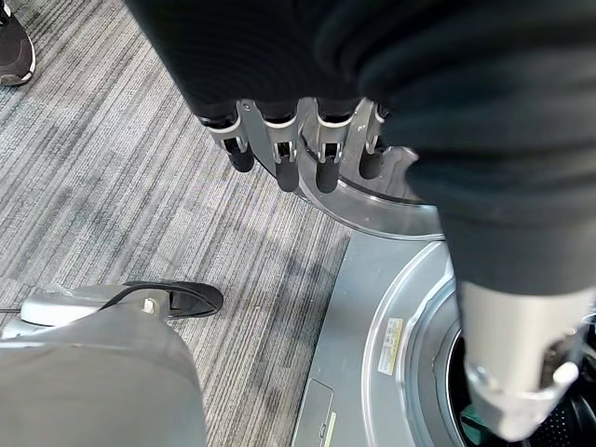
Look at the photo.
Depth to the spot at (x=373, y=167), please.
(A) 6.4 inches (B) 13.7 inches
(A) 6.4 inches
Does the spot at (x=133, y=114) sit beyond the 50 inches mark from the camera?
(A) Yes (B) No
(B) No
Next, the distance between the spot at (x=323, y=288) and the spot at (x=146, y=135).
(A) 10.1 inches (B) 19.6 inches
(B) 19.6 inches
